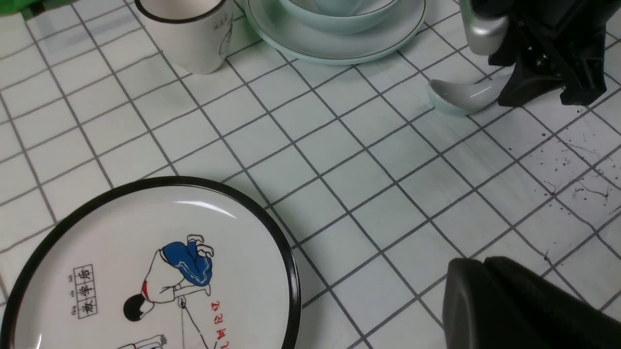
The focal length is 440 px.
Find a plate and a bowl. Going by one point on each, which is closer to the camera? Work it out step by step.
Plate: at (160, 272), depth ≈ 31.1 cm
Bowl: at (361, 23), depth ≈ 39.5 cm
Depths: 31.1 < 39.5
Answer: plate
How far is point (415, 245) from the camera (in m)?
0.33
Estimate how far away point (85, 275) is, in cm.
30.8
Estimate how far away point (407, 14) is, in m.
0.44
